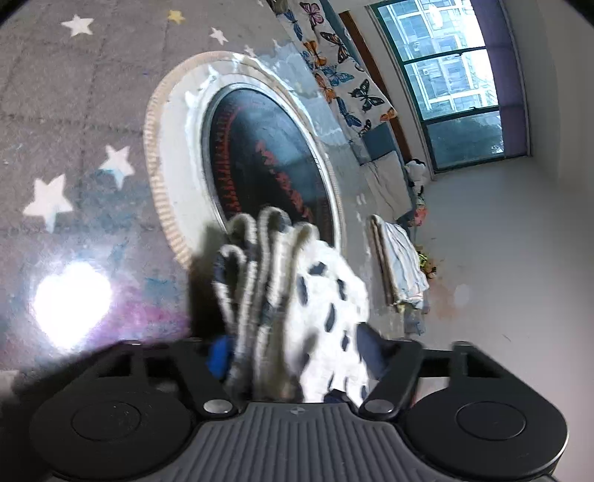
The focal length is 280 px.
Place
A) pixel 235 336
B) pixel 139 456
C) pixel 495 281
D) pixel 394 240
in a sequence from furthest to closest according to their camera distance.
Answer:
1. pixel 495 281
2. pixel 394 240
3. pixel 235 336
4. pixel 139 456

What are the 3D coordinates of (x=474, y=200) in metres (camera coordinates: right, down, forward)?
(1.830, -0.609, 2.394)

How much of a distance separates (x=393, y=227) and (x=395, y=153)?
1.589 meters

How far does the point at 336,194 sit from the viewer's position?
1.342 ft

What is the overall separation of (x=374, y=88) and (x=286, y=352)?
78.28 inches

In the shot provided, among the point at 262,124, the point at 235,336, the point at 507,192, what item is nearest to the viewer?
the point at 235,336

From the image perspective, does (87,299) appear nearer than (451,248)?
Yes

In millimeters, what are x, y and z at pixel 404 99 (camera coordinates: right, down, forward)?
(1042, -1570, 2229)

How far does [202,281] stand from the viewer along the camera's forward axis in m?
0.152

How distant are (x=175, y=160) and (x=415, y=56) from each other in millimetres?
2975

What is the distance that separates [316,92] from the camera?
1.468 ft

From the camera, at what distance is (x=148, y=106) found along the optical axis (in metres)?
0.129

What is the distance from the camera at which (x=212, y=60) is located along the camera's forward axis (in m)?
0.189

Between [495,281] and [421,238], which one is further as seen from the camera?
[421,238]

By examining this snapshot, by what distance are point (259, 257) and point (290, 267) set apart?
16mm

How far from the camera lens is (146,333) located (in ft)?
0.369

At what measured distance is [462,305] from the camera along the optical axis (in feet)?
6.072

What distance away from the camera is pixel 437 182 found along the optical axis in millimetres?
2831

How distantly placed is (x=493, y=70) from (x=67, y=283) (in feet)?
10.879

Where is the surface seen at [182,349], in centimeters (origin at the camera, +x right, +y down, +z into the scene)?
(-4.1, 3.2, 8.8)

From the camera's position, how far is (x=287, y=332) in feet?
0.406

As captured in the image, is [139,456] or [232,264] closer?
[139,456]
